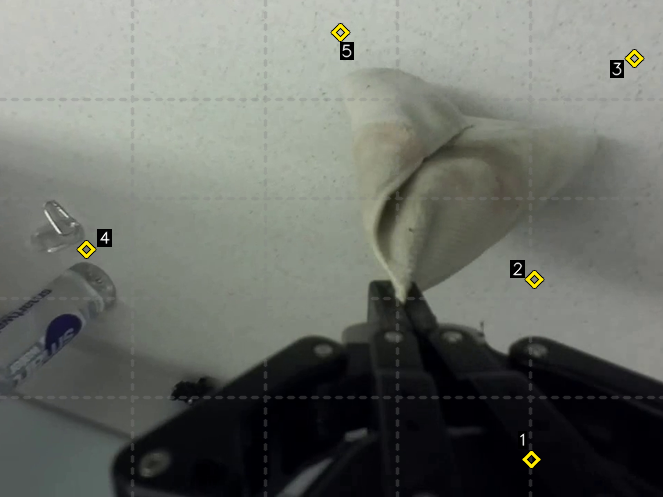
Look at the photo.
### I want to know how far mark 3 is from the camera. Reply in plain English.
Looks like 38.2cm.

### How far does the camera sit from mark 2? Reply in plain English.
I'd estimate 48.9cm.

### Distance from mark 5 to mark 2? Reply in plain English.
About 28.6cm, straight-line.

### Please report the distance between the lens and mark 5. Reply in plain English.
43.2cm.

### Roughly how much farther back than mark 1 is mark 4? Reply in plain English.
57.6cm.

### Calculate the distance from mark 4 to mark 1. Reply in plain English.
They're about 68.0cm apart.

